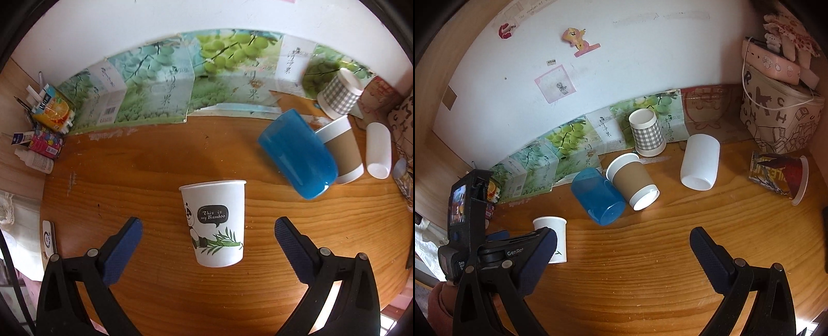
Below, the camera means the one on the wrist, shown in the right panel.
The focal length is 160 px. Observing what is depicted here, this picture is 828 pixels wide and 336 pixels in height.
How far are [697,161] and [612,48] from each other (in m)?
0.25

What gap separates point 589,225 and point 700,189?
0.727 ft

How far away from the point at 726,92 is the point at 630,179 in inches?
11.76

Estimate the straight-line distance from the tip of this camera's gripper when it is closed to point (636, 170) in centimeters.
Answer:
14.6

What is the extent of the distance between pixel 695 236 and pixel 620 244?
0.623 ft

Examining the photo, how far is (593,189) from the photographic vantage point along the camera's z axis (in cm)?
27.7

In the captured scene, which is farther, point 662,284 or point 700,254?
point 662,284

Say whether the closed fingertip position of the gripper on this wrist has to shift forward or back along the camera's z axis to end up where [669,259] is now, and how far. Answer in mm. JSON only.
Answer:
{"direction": "forward", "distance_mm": 96}

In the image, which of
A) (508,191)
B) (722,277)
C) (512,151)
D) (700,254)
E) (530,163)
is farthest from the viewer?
(508,191)

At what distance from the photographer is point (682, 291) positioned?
19.0 centimetres

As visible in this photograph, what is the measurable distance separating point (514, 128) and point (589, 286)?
1.364 ft

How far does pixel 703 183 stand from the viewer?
0.23 meters

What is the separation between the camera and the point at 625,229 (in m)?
0.28

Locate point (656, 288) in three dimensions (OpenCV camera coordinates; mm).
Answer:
(51, 166, 207)

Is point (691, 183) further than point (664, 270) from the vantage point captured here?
Yes

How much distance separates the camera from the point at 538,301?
245mm

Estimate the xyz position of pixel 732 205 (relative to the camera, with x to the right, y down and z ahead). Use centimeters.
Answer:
(18.8, 4.0, 22.8)

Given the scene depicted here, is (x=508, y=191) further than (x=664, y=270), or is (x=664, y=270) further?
(x=508, y=191)

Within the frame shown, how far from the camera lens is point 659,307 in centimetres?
18.7

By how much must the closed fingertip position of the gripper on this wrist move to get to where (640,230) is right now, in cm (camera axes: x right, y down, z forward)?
(2.7, 4.7, 13.8)

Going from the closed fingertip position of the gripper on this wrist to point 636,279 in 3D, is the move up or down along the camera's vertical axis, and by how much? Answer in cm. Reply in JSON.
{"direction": "down", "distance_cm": 12.0}

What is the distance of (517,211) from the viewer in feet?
1.35

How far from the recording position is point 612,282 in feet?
0.76

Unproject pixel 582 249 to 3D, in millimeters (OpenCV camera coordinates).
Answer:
(-80, 130, 283)

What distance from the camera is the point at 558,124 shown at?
34.7cm

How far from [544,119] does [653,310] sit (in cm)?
44.7

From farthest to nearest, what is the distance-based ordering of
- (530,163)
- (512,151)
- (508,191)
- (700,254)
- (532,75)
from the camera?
(508,191), (530,163), (512,151), (532,75), (700,254)
